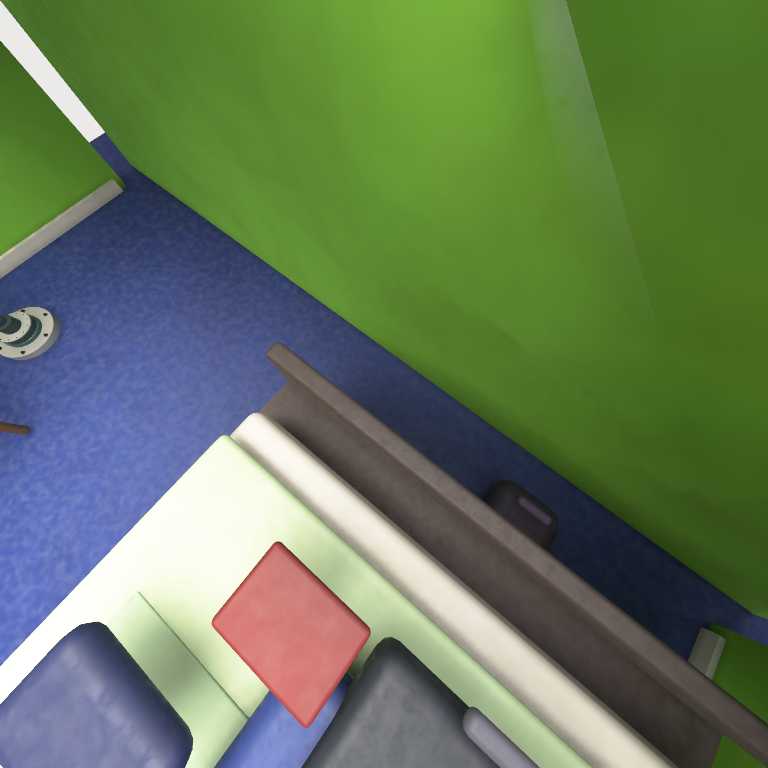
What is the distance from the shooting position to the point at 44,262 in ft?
7.385

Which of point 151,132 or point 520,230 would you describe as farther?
point 151,132

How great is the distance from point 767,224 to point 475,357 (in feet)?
3.005

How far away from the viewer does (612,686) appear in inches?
42.09

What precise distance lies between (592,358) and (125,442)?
242.8cm

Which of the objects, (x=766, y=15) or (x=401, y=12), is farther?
(x=401, y=12)

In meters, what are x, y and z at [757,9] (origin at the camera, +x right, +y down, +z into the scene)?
(0.432, -0.433, 0.349)

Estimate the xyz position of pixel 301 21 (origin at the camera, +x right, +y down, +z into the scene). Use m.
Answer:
(-0.191, -0.838, 0.698)

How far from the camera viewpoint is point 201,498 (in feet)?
3.263

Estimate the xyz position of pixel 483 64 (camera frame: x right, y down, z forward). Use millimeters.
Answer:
(180, -578, 546)

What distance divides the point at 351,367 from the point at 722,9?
1.770 m

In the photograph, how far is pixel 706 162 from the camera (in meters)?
0.465

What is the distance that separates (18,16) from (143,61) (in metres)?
1.371

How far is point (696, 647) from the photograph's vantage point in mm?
1501

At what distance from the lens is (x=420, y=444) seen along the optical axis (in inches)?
71.96

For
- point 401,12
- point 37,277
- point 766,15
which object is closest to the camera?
point 766,15

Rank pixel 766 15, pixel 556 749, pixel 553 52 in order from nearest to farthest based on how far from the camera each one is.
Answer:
pixel 766 15
pixel 553 52
pixel 556 749

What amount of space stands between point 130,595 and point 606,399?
5.341 feet

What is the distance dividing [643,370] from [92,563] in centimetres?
263.0

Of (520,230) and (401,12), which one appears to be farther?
(520,230)

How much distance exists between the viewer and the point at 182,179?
6.644 feet

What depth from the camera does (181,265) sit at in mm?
2240

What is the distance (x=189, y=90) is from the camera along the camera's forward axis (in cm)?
119.0
